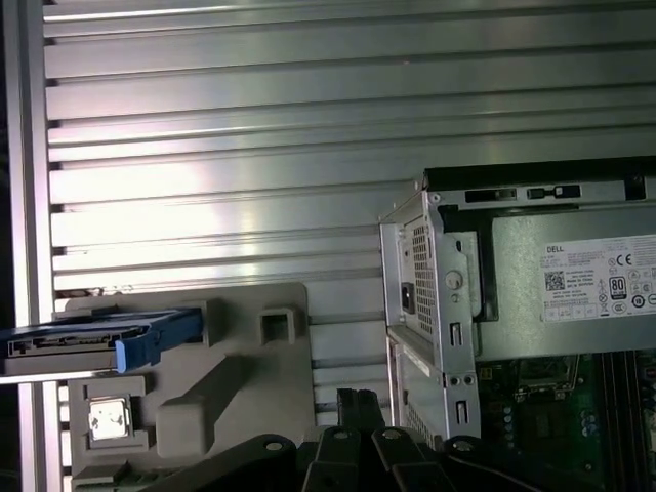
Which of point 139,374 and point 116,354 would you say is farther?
point 139,374

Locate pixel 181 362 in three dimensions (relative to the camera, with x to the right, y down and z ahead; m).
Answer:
(-0.130, 0.099, 0.359)

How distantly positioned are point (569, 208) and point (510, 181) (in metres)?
0.037

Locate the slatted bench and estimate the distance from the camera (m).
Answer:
[257,154], 0.377 m

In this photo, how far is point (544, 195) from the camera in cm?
20.8

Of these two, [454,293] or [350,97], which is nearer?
[454,293]

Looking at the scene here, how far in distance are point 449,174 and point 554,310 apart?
3.63 inches

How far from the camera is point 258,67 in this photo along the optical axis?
1.250 feet

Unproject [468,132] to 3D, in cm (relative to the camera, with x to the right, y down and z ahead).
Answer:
(13.3, -11.2, 38.1)

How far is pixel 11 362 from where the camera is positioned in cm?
21.3

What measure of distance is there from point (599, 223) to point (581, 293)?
0.039 m

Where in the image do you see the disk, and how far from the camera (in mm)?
[72, 341], 215 mm

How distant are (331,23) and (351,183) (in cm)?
15.6

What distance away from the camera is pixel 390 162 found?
0.378m

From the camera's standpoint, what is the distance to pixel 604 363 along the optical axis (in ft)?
1.149

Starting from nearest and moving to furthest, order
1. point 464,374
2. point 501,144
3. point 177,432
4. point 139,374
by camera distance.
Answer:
point 464,374
point 177,432
point 139,374
point 501,144

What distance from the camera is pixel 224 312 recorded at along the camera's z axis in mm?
364

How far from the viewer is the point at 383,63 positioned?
38.2cm

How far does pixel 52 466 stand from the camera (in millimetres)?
361

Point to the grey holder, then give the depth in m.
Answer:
[237,380], 0.348 m
